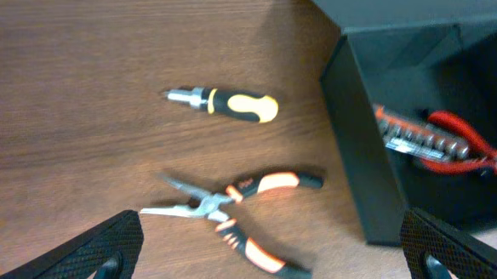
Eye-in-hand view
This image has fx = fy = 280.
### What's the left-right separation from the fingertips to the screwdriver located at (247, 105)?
left: 25 millimeters

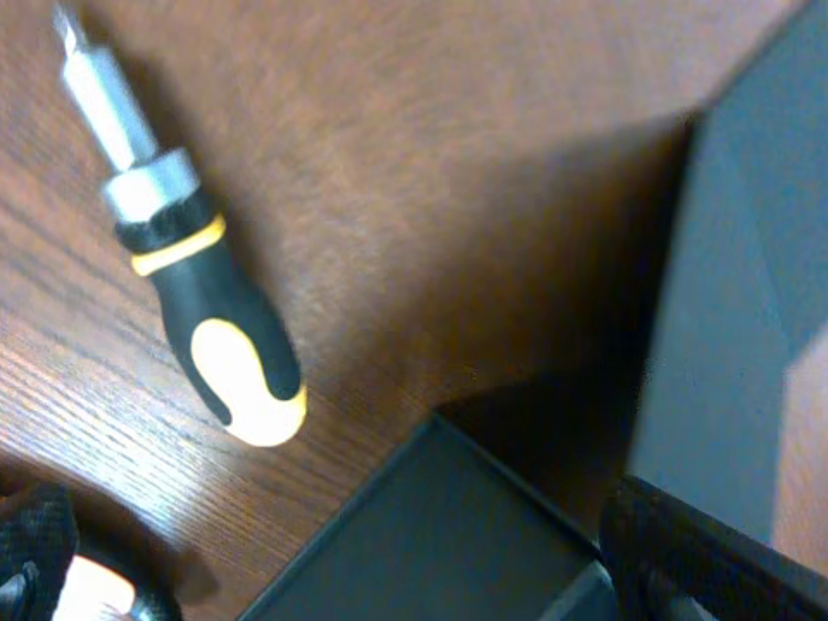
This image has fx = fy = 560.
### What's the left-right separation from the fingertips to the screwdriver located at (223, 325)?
left: 28 millimeters

